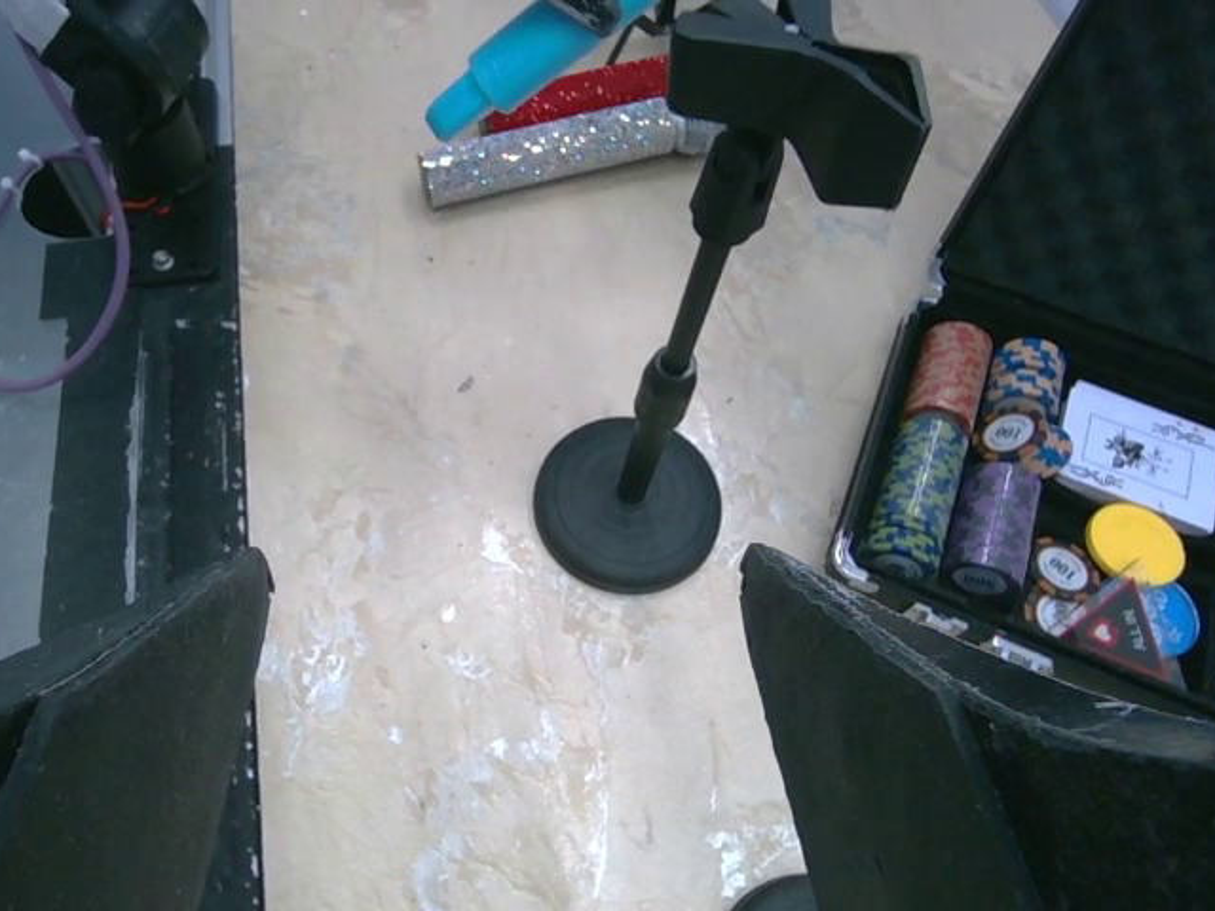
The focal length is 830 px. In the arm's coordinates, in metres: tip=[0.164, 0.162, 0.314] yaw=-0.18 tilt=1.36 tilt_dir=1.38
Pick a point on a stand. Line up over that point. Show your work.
Stand: at (625, 492)
Spot straight below the gripper: (491, 835)
Gap right in the picture ~ 0.074 m
Gap up in the picture ~ 0.174 m
Picture right, in the arm's axes = (cos(yaw), sin(yaw)) = (cos(-0.18), sin(-0.18)) = (0.984, -0.179)
Picture up, in the arm's axes = (-sin(yaw), cos(yaw)) = (0.179, 0.984)
Move = gap right * picture right + gap up * picture up = 0.074 * (0.984, -0.179) + 0.174 * (0.179, 0.984) = (0.104, 0.158) m
New position = tip + move = (0.164, 0.162) + (0.104, 0.158) = (0.268, 0.320) m
Length of the move = sqrt(0.104**2 + 0.158**2) = 0.189 m
Lined up to begin with (within 0.02 m)? 0.189 >= 0.02, so no
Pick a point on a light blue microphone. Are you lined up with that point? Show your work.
Light blue microphone: at (542, 42)
Spot straight below the gripper: (491, 835)
Gap right in the picture ~ 0.020 m
Gap up in the picture ~ 0.298 m
Picture right, in the arm's axes = (cos(yaw), sin(yaw)) = (cos(-0.18), sin(-0.18)) = (0.984, -0.179)
Picture up, in the arm's axes = (-sin(yaw), cos(yaw)) = (0.179, 0.984)
Move = gap right * picture right + gap up * picture up = 0.020 * (0.984, -0.179) + 0.298 * (0.179, 0.984) = (0.073, 0.290) m
New position = tip + move = (0.164, 0.162) + (0.073, 0.290) = (0.237, 0.452) m
Length of the move = sqrt(0.073**2 + 0.290**2) = 0.299 m
Lined up (within 0.02 m)? 0.299 >= 0.02, so no
